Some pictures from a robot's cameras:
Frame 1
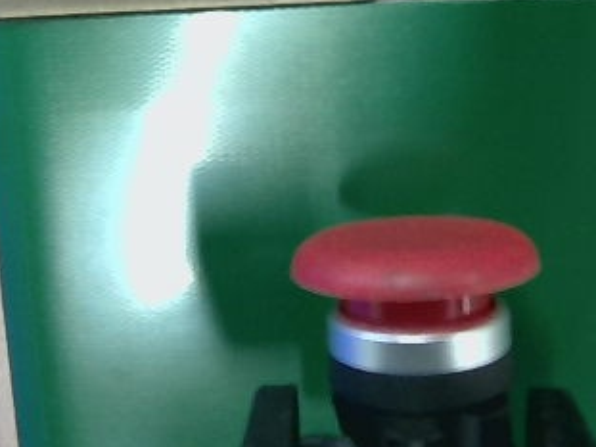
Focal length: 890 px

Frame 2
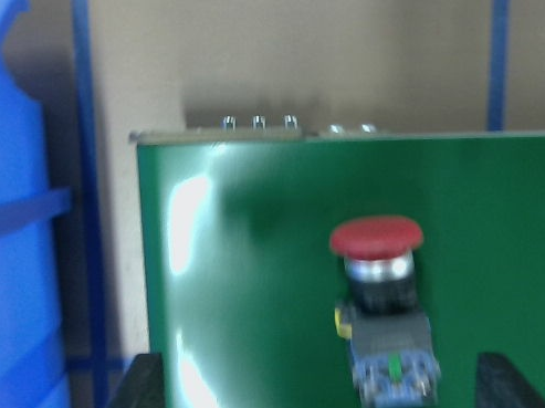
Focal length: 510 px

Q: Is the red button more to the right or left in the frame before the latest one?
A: Right.
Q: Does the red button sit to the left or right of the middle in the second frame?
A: Right.
